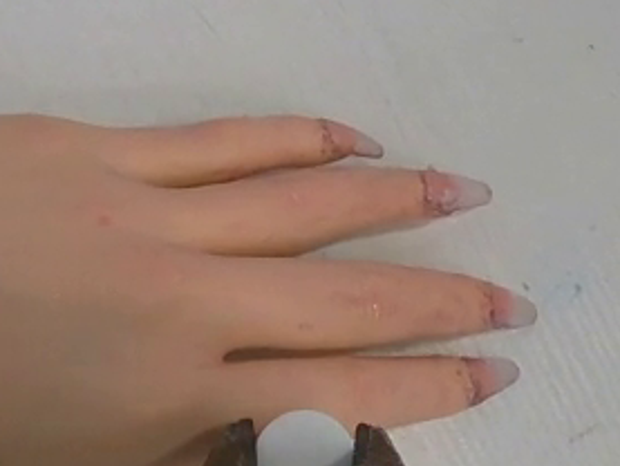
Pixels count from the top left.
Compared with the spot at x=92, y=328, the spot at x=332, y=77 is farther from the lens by 74 millimetres.
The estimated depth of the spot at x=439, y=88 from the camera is 229 millimetres.
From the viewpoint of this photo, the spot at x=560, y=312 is 218 millimetres away.
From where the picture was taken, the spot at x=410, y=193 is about 197 millimetres away.
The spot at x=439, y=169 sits 221 millimetres from the camera.
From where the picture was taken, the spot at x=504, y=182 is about 226 millimetres away.
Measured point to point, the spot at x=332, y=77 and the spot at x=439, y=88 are 29 millimetres apart.
